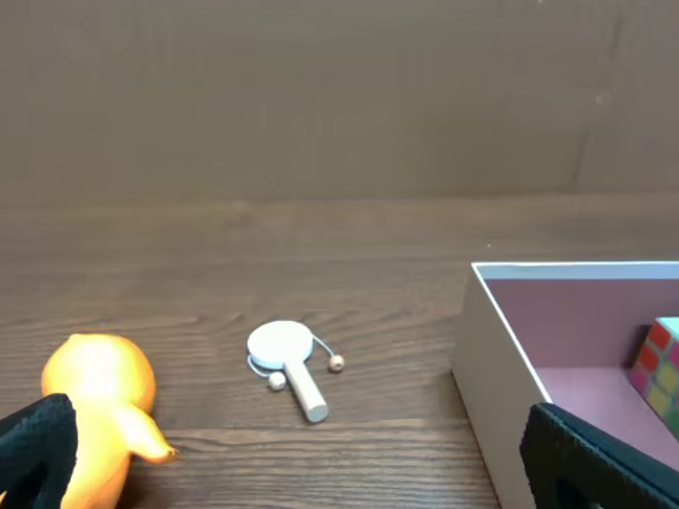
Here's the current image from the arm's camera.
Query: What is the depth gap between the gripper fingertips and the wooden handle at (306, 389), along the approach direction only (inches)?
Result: 6.4 inches.
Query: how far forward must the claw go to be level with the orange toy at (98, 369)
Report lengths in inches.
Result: 5.4 inches.
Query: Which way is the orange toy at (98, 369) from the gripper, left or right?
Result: Left.
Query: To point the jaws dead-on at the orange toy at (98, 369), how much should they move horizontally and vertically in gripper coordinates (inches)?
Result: Left: 4.7 inches and down: 4.0 inches.
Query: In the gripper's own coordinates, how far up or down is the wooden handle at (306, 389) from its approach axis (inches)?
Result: Down: 5.5 inches.
